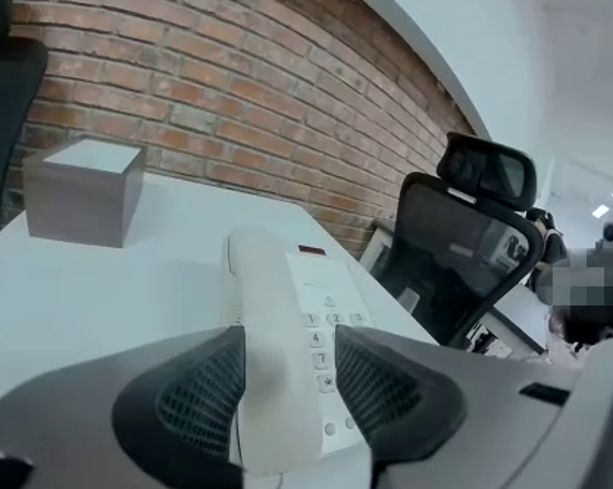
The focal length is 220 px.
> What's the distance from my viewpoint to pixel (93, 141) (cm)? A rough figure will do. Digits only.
26
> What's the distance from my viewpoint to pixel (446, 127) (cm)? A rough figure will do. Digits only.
94
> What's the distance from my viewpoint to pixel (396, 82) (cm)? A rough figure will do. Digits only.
67
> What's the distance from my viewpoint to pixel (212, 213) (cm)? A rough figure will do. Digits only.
42
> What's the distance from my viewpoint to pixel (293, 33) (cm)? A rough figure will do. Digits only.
44
